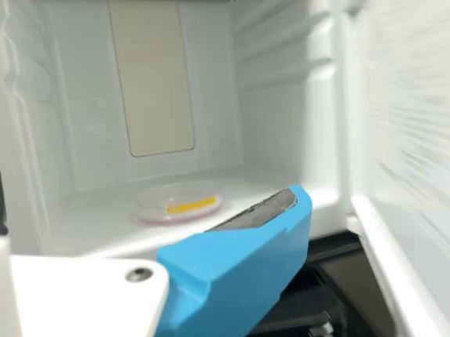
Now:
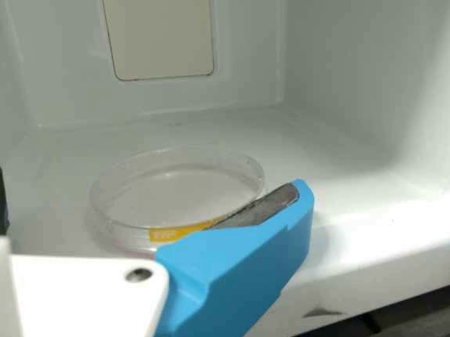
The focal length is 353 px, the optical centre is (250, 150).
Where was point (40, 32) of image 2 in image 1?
[83, 129]
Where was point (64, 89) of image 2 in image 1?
[96, 165]
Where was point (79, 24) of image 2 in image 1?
[108, 123]
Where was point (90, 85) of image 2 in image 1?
[113, 161]
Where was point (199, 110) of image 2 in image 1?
[187, 173]
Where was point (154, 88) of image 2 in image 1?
[156, 160]
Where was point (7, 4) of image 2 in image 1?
[63, 113]
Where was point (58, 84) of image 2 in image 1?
[92, 161]
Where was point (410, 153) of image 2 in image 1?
[306, 175]
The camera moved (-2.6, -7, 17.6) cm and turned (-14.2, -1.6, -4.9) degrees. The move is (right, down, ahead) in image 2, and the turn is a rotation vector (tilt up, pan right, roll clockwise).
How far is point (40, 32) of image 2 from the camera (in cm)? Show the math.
In image 1: (83, 129)
Lens distortion: small
With the camera's turn undone = (83, 129) rotated by (14.2, 1.6, 4.9) degrees = (93, 24)
Shift in x = 93 - 40 = 53 px
Pixels from centre = 93 - 250 = -157 px
Depth = (focal length * move right - pixels from centre * move ahead) / shift = (353 * (-2.6) - (-157) * 17.6) / 53 = (-917.8 - (-2763.2)) / 53 = 1845.4 / 53 = 34.8 cm
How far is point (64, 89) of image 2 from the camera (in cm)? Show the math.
In image 1: (96, 165)
Lens distortion: small
With the camera's turn undone = (96, 165) rotated by (14.2, 1.6, 4.9) degrees = (107, 64)
Shift in x = 107 - 64 = 43 px
Pixels from centre = 107 - 250 = -143 px
Depth = (focal length * move right - pixels from centre * move ahead) / shift = (353 * (-2.6) - (-143) * 17.6) / 43 = (-917.8 - (-2516.8)) / 43 = 1599 / 43 = 37.2 cm
